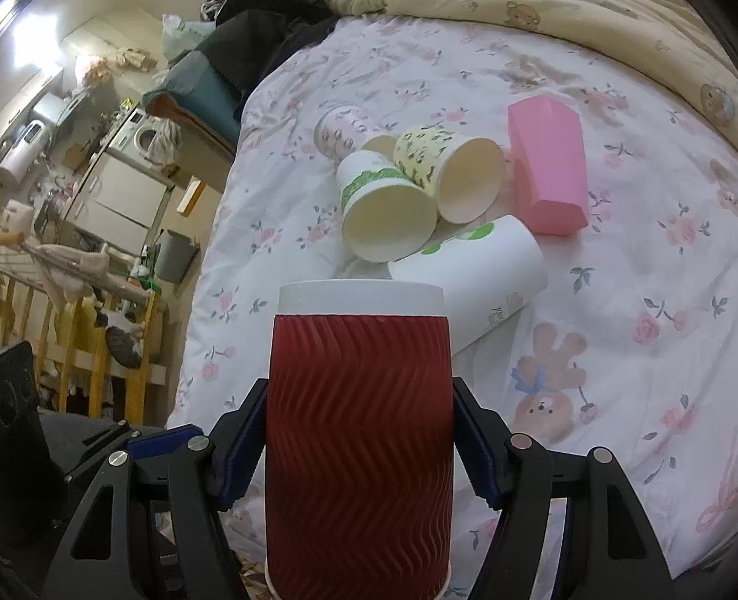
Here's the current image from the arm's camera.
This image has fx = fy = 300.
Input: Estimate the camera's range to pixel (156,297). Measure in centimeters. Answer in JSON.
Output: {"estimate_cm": 123.7}
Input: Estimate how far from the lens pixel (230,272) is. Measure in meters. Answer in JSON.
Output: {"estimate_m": 0.329}
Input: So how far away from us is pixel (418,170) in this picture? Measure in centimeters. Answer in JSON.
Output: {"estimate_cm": 20.3}
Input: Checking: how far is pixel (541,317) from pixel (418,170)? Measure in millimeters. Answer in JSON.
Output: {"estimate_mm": 133}
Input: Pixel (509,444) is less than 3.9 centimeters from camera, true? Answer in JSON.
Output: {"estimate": false}
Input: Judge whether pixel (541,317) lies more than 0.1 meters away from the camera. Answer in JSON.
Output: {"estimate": true}
